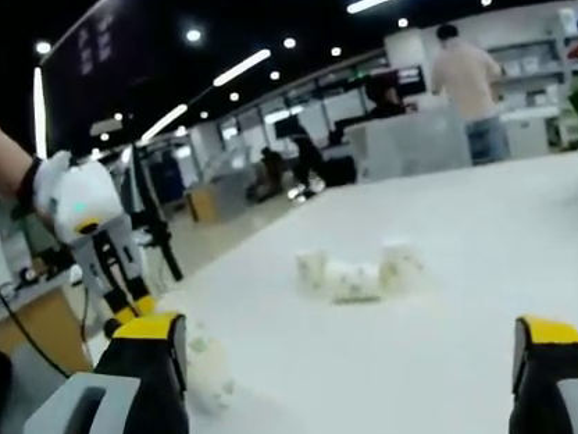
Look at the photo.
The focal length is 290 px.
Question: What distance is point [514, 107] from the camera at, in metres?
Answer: 3.447 metres

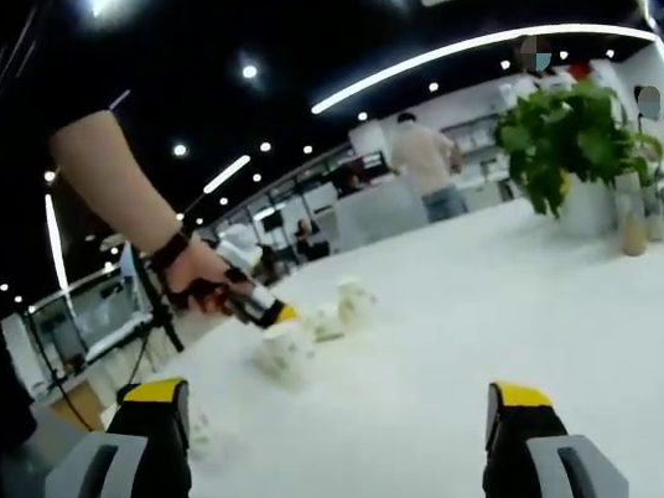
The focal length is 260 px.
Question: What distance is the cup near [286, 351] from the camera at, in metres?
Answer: 0.303 metres

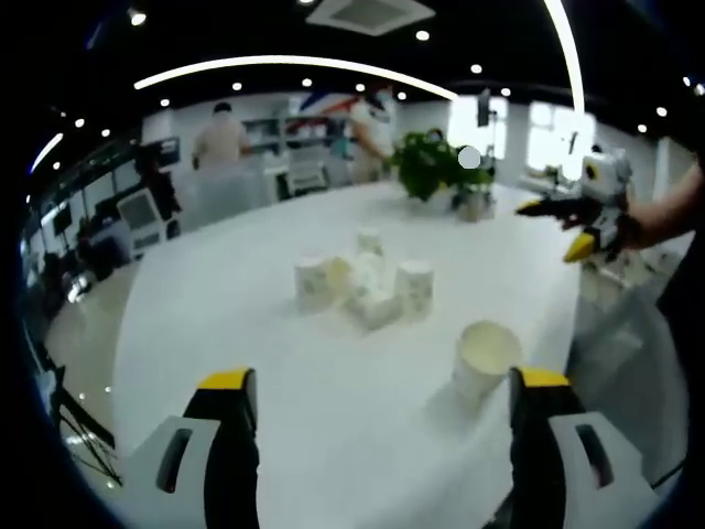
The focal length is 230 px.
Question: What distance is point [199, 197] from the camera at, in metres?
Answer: 0.798 metres

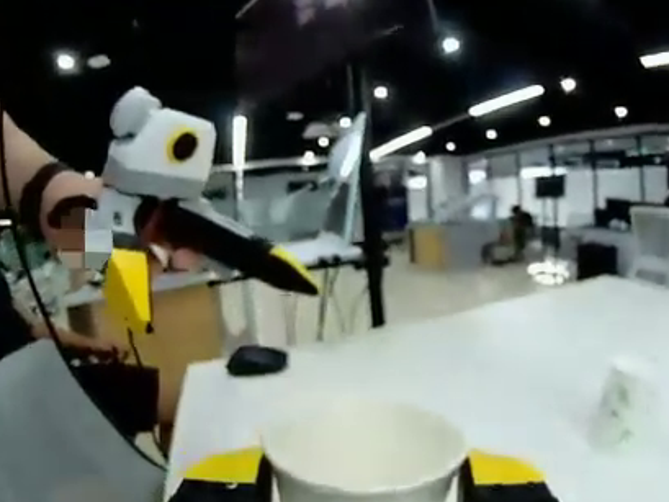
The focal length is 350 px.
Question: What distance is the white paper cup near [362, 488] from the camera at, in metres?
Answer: 0.070 metres

